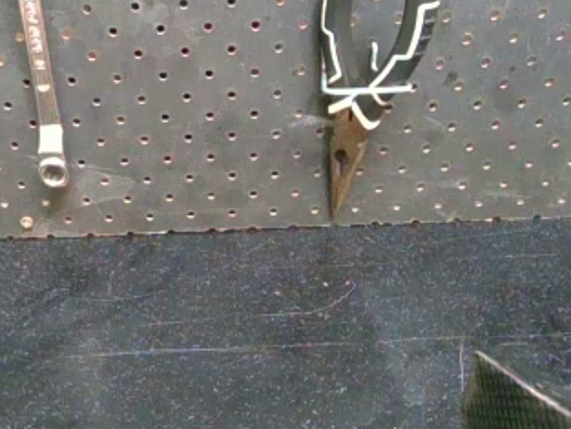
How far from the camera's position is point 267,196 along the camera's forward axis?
0.37m

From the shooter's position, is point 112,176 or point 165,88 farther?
point 112,176

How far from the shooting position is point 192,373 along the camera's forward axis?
286mm

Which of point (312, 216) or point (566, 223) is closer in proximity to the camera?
point (312, 216)

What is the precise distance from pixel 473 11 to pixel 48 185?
0.26 metres

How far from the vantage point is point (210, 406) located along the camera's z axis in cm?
27.3

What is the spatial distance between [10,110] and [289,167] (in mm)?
169

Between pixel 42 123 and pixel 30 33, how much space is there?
0.05 metres

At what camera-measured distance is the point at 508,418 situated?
0.09 m

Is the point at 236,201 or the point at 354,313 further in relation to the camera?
the point at 236,201

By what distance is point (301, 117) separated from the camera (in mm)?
349

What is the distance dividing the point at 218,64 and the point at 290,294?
13.3 cm

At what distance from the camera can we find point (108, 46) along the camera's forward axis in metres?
0.31

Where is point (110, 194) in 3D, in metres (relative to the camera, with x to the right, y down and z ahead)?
(-0.108, -0.012, 0.353)

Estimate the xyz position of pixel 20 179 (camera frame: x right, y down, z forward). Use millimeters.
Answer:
(-160, -20, 337)

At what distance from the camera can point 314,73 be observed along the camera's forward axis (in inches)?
13.26

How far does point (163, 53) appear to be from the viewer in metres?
0.32

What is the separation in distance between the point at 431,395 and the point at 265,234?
13.7 cm

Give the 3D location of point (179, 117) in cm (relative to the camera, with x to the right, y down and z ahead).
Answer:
(-6.1, -5.6, 33.6)

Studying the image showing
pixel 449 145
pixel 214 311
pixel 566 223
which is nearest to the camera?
pixel 214 311

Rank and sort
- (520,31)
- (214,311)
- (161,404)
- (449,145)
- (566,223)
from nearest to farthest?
(161,404) → (214,311) → (520,31) → (449,145) → (566,223)

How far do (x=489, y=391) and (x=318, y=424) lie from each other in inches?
7.45

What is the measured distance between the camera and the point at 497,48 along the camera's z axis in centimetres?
34.8
